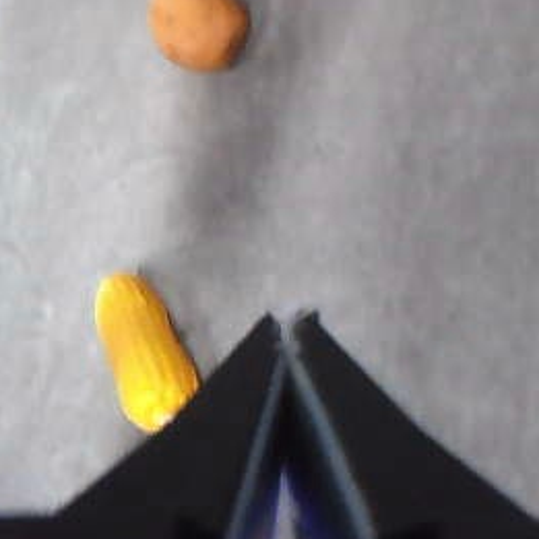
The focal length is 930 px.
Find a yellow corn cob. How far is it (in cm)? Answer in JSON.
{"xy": [157, 381], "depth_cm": 56.2}
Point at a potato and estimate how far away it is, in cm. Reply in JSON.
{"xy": [199, 15], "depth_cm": 61.6}
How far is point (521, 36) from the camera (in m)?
0.468
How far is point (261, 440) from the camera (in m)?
0.095
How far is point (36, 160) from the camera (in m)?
0.828
